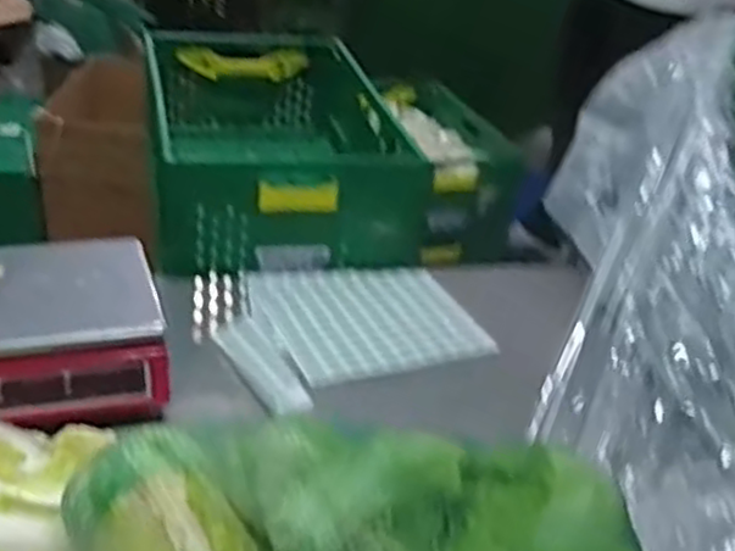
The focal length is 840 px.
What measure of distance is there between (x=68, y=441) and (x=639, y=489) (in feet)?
2.009

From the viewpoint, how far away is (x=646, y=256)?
0.998 metres

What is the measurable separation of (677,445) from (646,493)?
78mm

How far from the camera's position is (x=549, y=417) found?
925 millimetres

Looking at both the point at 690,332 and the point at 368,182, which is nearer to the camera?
the point at 690,332

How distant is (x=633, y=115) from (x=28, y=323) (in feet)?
2.955

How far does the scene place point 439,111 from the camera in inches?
95.75

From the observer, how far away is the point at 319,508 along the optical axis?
646mm

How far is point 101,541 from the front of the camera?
0.642m

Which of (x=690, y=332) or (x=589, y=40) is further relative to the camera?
(x=589, y=40)

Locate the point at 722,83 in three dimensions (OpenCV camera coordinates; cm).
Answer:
(43.0, -22.9, 109.8)

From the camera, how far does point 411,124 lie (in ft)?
7.915

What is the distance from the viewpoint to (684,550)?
2.804 ft

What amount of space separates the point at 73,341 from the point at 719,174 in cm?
75.7

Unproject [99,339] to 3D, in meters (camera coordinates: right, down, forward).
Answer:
(-0.300, 0.073, 0.906)

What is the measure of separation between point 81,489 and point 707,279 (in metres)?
0.696

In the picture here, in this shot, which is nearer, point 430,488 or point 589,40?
point 430,488

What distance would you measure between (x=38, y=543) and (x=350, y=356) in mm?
494

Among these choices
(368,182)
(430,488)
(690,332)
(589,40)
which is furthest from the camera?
(589,40)

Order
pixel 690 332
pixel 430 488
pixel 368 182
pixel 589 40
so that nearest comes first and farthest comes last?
pixel 430 488 → pixel 690 332 → pixel 368 182 → pixel 589 40

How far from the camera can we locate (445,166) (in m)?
2.196

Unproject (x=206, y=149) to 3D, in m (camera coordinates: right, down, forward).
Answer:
(-0.338, -0.255, 1.741)

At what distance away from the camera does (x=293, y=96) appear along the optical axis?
174.8 cm
